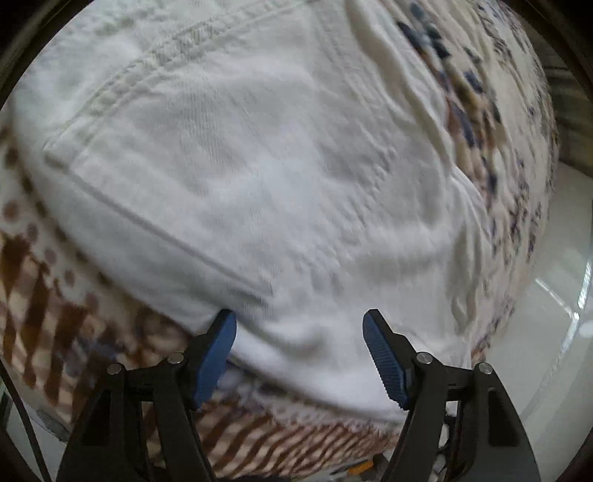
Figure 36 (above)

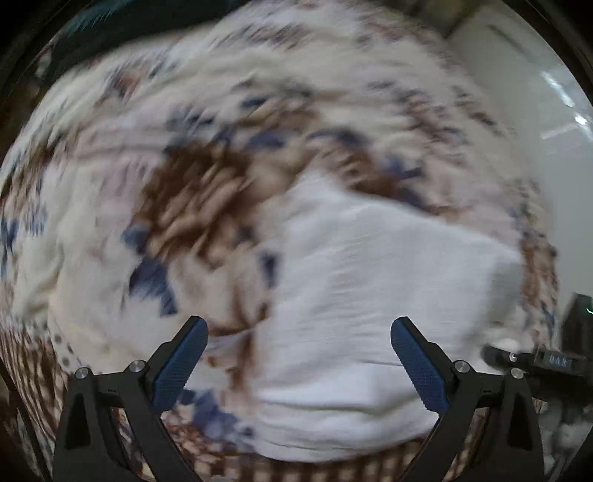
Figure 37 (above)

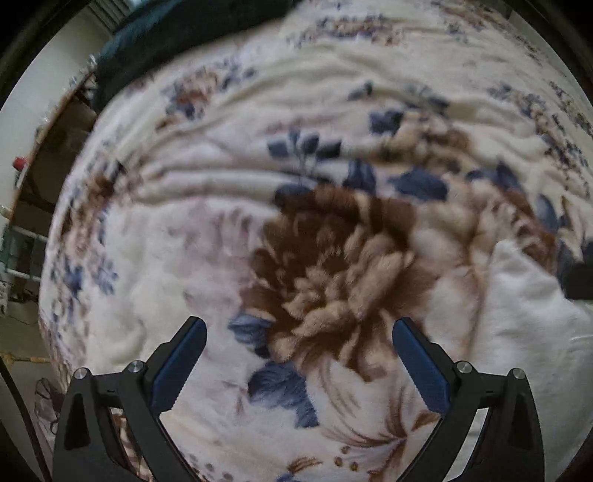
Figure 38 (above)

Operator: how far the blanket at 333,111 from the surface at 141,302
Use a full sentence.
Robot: The segment joining the blanket at 333,111 and the surface at 141,302 has a length of 295 mm.
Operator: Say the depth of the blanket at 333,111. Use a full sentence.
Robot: From the lens, the blanket at 333,111 is about 206 mm away.
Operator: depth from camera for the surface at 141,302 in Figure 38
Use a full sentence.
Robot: The depth of the surface at 141,302 in Figure 38 is 207 mm.
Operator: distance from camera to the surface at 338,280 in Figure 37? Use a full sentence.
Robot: Seen from the camera, the surface at 338,280 in Figure 37 lies at a depth of 213 mm.
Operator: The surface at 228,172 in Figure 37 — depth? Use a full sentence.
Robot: From the lens, the surface at 228,172 in Figure 37 is about 226 mm away.
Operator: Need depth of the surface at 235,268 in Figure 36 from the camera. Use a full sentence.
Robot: The surface at 235,268 in Figure 36 sits 107 mm from the camera.
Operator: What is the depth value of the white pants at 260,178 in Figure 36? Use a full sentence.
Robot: The white pants at 260,178 in Figure 36 is at a depth of 110 mm.
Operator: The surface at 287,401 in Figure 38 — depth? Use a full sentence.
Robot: Along the camera's viewing axis, the surface at 287,401 in Figure 38 is 153 mm out.
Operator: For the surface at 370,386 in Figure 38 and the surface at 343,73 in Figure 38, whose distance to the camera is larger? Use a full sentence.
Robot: Depth comparison of the surface at 370,386 in Figure 38 and the surface at 343,73 in Figure 38: the farther is the surface at 343,73 in Figure 38.
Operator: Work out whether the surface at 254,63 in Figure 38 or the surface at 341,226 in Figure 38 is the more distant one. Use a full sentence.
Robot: Between the surface at 254,63 in Figure 38 and the surface at 341,226 in Figure 38, the greater distance from the camera belongs to the surface at 254,63 in Figure 38.
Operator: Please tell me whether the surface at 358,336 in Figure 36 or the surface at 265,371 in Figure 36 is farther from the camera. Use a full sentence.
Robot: Looking at the surface at 358,336 in Figure 36 and the surface at 265,371 in Figure 36, the one further back is the surface at 358,336 in Figure 36.
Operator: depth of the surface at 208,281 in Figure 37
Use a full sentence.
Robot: The surface at 208,281 in Figure 37 sits 201 mm from the camera.
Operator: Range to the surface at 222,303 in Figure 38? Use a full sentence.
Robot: The distance between the lens and the surface at 222,303 in Figure 38 is 184 mm.
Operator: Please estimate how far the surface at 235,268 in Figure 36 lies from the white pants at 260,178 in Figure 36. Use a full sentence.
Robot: The estimated distance from the white pants at 260,178 in Figure 36 to the surface at 235,268 in Figure 36 is 47 mm.
